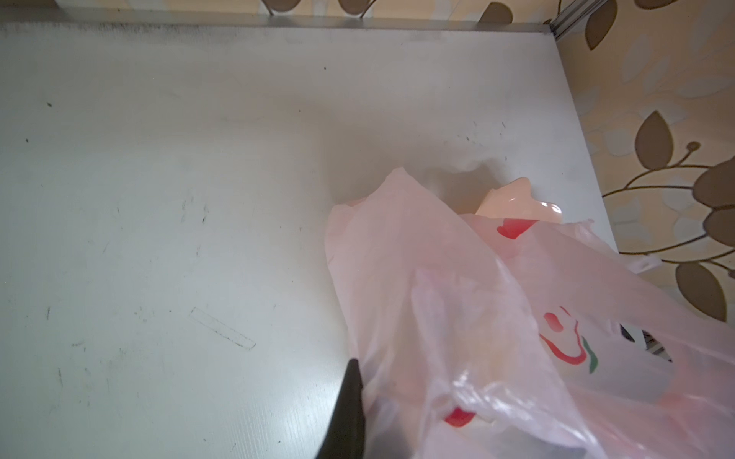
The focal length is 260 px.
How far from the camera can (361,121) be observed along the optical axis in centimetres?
43.2

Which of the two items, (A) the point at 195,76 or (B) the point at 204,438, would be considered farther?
(A) the point at 195,76

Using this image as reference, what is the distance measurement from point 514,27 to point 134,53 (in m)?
0.714

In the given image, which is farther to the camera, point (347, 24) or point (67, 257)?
point (347, 24)

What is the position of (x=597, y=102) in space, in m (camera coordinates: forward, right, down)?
(0.599, 0.540, -0.279)

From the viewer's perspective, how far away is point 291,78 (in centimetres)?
40.9

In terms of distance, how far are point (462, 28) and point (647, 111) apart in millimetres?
414

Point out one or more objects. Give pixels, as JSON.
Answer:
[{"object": "bag", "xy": [437, 303]}]

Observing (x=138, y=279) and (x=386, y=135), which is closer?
(x=138, y=279)

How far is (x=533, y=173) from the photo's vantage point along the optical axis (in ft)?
1.714

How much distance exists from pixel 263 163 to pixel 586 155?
0.678 meters

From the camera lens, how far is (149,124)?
13.52 inches

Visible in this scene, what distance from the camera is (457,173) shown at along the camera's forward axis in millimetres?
469

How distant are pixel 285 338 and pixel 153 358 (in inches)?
6.04

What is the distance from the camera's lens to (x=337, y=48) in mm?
439

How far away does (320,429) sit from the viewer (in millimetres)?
350

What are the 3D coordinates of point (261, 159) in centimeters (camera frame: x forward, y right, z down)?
(37.8, -15.5, -9.6)

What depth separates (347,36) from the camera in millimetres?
447
